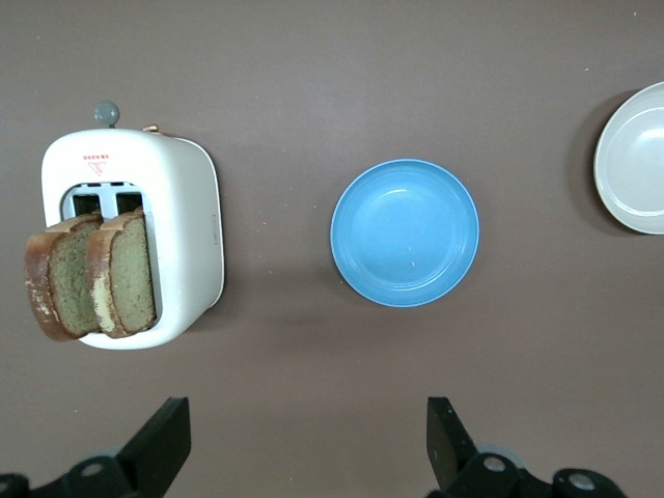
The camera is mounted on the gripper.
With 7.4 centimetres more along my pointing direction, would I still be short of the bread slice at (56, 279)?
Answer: yep
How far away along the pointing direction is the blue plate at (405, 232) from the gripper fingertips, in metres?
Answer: 0.394 metres more.
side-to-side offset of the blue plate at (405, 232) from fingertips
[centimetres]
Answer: About 10.5 centimetres right, I think.
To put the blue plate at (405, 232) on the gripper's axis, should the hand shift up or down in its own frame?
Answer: The gripper should go up.
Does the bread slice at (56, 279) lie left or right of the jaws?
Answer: That's left.
